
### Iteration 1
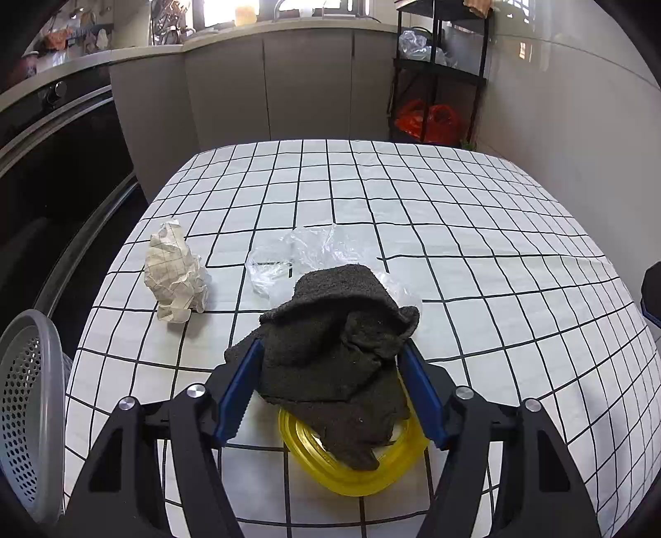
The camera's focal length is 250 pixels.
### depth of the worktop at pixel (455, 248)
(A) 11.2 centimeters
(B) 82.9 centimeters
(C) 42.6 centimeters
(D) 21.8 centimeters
(D) 21.8 centimeters

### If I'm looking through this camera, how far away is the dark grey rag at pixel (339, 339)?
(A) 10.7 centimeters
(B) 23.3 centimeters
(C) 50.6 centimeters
(A) 10.7 centimeters

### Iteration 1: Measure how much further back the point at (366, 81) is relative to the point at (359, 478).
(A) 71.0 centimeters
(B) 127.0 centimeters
(A) 71.0 centimeters


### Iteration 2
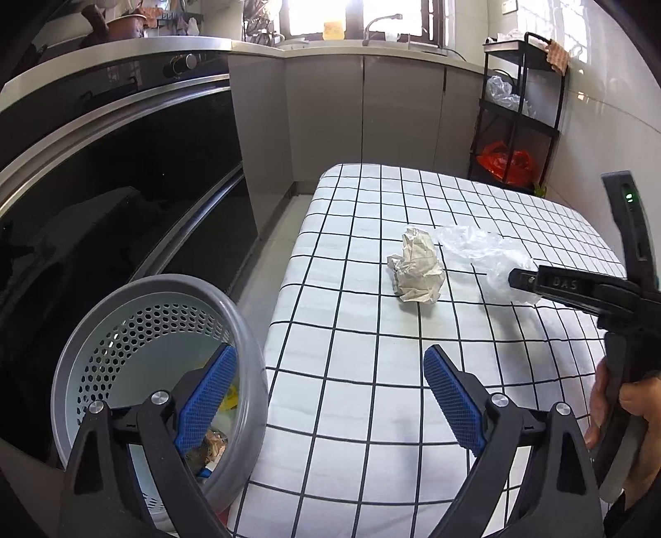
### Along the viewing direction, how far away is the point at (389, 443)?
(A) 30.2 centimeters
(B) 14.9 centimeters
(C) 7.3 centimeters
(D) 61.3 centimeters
(B) 14.9 centimeters

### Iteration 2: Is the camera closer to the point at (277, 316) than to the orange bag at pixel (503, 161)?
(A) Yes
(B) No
(A) Yes

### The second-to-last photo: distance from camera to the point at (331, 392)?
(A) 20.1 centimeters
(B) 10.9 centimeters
(B) 10.9 centimeters

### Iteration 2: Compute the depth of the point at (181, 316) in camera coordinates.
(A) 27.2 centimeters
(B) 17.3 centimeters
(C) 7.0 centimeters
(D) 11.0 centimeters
(A) 27.2 centimeters

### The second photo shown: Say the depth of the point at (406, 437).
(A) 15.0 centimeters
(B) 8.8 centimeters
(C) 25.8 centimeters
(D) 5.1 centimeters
(A) 15.0 centimeters

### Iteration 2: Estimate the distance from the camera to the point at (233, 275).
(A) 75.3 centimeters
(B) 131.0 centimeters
(A) 75.3 centimeters

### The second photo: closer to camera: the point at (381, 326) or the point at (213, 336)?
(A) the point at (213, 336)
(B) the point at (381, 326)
(B) the point at (381, 326)

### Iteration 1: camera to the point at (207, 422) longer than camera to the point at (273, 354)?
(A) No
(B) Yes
(A) No

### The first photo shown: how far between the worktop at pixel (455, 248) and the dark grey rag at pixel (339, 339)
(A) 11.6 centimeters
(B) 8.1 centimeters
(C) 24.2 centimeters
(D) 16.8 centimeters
(D) 16.8 centimeters

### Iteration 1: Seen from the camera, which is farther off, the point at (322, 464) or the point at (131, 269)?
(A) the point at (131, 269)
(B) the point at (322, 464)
(A) the point at (131, 269)

